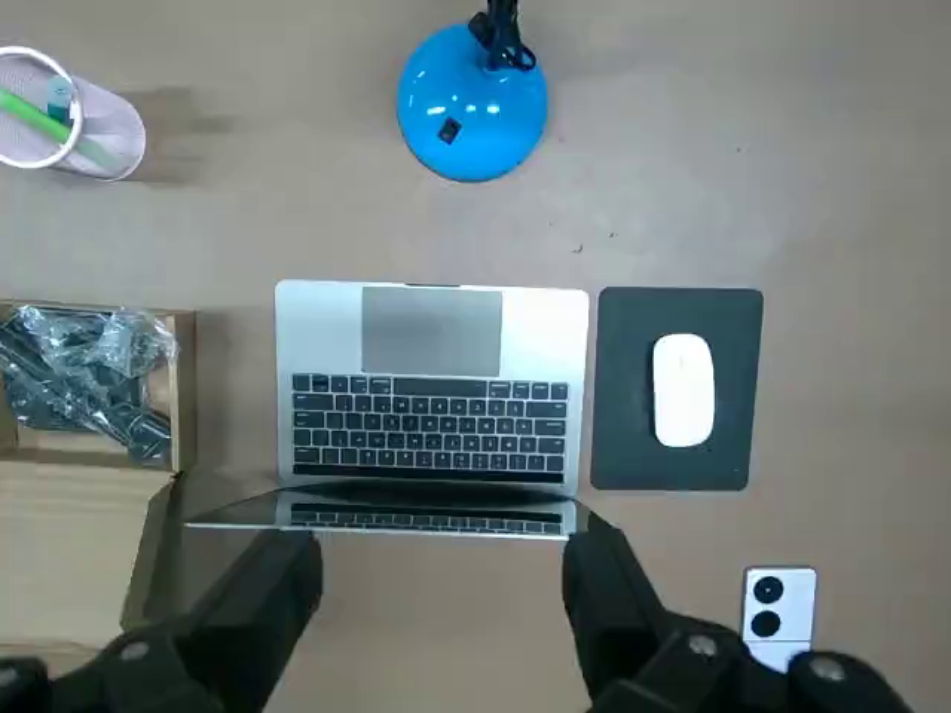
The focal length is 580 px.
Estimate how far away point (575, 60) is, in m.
0.532
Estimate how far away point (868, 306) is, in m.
0.567
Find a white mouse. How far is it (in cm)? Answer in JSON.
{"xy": [685, 397], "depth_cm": 55.6}
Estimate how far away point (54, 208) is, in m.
0.552
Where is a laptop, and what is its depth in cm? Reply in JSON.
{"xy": [437, 394], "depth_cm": 57.5}
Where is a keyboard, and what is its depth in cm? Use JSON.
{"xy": [440, 430], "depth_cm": 58.1}
